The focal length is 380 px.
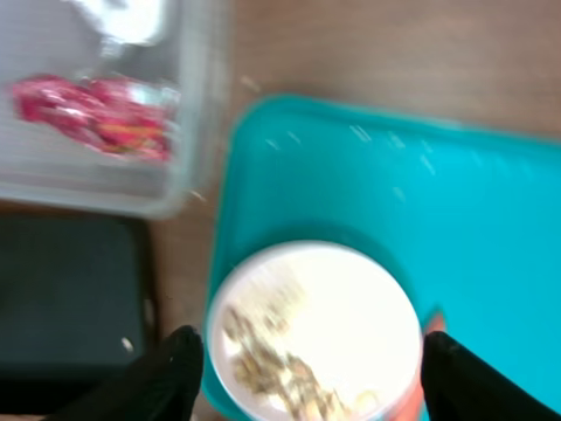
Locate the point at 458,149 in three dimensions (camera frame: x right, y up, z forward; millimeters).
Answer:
(149, 51, 304)

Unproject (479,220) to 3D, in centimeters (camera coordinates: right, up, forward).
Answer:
(17.2, -0.9, 31.3)

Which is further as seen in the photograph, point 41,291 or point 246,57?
point 41,291

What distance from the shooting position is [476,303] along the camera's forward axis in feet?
1.071

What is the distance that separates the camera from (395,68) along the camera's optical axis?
30.3 cm

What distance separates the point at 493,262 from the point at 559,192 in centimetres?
8.0

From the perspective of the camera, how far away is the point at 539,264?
313 millimetres

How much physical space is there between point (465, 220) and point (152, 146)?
27.7cm

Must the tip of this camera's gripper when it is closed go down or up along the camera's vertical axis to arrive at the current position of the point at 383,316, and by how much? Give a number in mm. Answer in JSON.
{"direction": "down", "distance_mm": 60}

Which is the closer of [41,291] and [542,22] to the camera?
[542,22]

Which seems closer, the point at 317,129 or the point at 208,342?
the point at 317,129

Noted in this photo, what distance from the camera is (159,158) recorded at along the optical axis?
1.113ft

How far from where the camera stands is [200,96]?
0.324 meters

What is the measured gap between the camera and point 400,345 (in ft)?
1.086

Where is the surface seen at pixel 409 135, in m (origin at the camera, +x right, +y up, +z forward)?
(0.107, 0.062, 0.307)

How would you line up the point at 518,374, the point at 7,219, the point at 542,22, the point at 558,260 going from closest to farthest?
the point at 542,22 → the point at 558,260 → the point at 518,374 → the point at 7,219

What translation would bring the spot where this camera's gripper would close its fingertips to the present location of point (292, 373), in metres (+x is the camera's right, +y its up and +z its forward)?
(0.004, -0.117, 0.256)

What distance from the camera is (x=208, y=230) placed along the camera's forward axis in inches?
13.72

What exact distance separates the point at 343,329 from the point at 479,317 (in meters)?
0.125

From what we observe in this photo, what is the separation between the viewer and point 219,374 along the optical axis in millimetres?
352

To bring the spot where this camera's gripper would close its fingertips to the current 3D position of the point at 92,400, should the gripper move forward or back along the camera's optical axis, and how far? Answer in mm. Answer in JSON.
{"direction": "back", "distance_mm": 33}

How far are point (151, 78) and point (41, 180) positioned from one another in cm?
13.8

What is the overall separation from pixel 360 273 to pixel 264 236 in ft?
0.294

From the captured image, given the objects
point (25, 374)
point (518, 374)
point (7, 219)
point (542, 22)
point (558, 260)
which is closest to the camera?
point (542, 22)

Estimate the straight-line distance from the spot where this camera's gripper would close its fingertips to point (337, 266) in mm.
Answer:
237

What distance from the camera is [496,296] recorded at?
0.323 m

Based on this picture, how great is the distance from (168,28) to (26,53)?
124 millimetres
